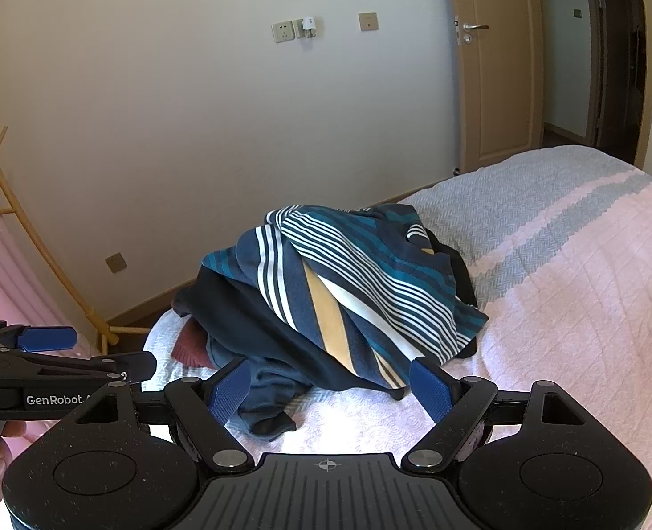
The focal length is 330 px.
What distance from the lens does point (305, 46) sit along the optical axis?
974 millimetres

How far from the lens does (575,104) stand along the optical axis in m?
1.473

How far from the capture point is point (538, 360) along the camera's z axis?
1.245ft

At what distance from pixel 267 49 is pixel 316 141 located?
0.398 meters

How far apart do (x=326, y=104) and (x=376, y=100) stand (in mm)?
211

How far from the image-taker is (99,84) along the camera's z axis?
2.519 ft

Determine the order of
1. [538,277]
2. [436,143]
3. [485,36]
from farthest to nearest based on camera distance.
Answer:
[436,143] > [485,36] > [538,277]

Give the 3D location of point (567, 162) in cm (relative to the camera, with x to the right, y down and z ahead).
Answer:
(60.7, -27.3, 65.3)

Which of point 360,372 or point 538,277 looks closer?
point 360,372

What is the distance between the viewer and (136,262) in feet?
3.756

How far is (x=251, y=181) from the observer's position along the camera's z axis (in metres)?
1.183

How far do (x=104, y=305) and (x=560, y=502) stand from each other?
1.496 m

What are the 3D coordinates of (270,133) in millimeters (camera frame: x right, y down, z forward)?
(-197, -466, 1111)

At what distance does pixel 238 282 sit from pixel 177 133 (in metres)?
0.764

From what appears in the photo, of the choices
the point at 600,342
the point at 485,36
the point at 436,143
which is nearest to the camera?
the point at 600,342

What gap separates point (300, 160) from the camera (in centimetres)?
121.2

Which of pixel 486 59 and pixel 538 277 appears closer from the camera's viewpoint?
pixel 538 277

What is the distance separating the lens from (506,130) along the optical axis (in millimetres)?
1313

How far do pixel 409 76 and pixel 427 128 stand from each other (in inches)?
9.96

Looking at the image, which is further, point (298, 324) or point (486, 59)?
point (486, 59)

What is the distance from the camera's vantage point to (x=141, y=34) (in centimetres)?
74.1

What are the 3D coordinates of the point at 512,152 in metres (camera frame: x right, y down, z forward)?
(0.912, -0.568, 1.392)

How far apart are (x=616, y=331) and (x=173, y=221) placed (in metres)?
1.295
